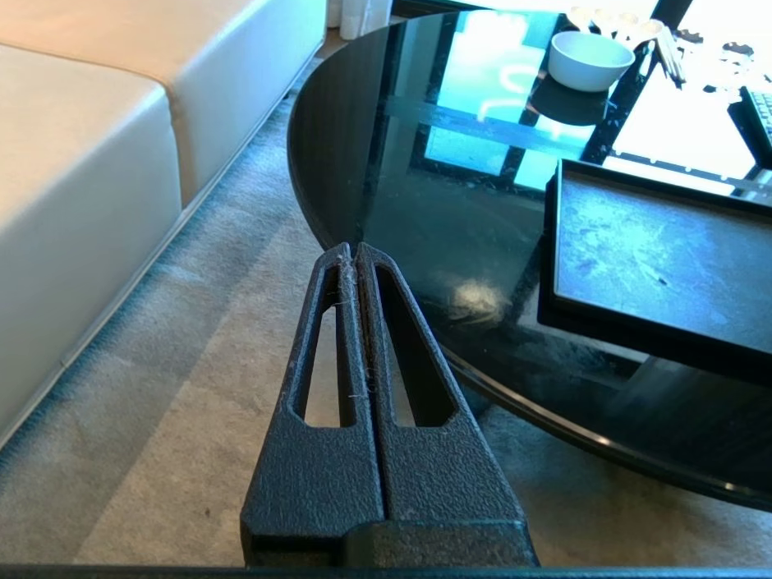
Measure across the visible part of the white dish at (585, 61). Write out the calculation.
Actual span ~ 11.0 cm
Edges: (549, 54), (625, 70)
Apparent span = sqrt((625 - 549)**2 + (70 - 54)**2) = 78 px
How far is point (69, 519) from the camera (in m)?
0.78
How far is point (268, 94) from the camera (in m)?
1.28
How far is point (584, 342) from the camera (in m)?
0.48
